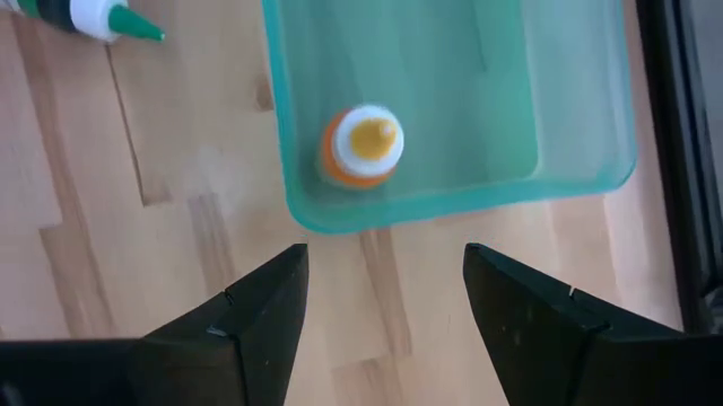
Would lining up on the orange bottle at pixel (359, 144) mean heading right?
no
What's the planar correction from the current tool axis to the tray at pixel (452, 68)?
The alignment correction needed for the tray at pixel (452, 68) in the gripper's frame is 5.0 cm right and 5.4 cm up.
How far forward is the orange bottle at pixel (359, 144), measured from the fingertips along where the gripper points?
The forward distance from the fingertips along the approach axis to the orange bottle at pixel (359, 144) is 3.8 cm.
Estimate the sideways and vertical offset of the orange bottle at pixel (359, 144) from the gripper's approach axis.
To line the gripper up with the orange bottle at pixel (359, 144) in its own frame, it should move 1.1 cm left and 2.8 cm up.
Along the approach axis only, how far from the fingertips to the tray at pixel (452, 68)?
The tray at pixel (452, 68) lies ahead of the gripper tips, along the gripper axis, by 16.5 cm.
